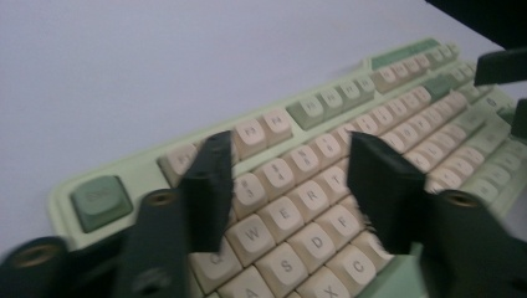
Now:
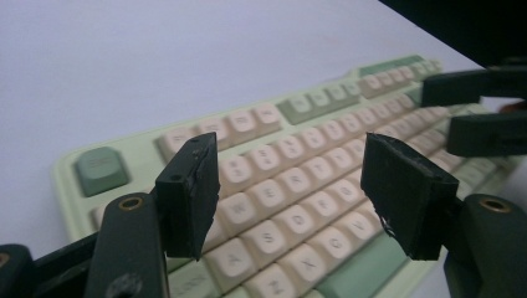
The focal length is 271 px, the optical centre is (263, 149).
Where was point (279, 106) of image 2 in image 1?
[288, 110]
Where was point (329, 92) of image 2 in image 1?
[342, 90]
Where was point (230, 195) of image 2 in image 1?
[243, 219]
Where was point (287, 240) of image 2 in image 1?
[306, 265]
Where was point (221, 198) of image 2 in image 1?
[234, 222]
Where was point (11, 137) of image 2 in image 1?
[3, 159]
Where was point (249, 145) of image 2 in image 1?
[260, 158]
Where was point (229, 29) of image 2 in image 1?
[228, 19]
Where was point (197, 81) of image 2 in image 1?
[197, 81]
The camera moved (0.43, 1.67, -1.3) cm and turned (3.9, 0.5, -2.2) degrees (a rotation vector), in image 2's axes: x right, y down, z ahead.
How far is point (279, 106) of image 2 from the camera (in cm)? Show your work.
Same point in image 1: (288, 110)
Lens distortion: small
With the camera's turn undone = (288, 110) rotated by (-3.9, -0.5, 2.2) degrees = (287, 130)
Parallax in y = 130 − 106 = 24 px
Pixels from centre = 130 − 149 = -19 px
Depth = (focal length × move down − pixels from centre × move ahead) / parallax = (271 × 1.67 − (-19) × (-1.3)) / 24 = (452.57 − 24.7) / 24 = 427.87 / 24 = 17.8 cm
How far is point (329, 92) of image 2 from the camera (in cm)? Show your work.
Same point in image 1: (342, 90)
Lens distortion: small
With the camera's turn undone = (342, 90) rotated by (-3.9, -0.5, 2.2) degrees = (340, 112)
Parallax in y = 112 − 92 = 20 px
Pixels from centre = 112 − 149 = -37 px
Depth = (focal length × move down − pixels from centre × move ahead) / parallax = (271 × 1.67 − (-37) × (-1.3)) / 20 = (452.57 − 48.1) / 20 = 404.47 / 20 = 20.2 cm
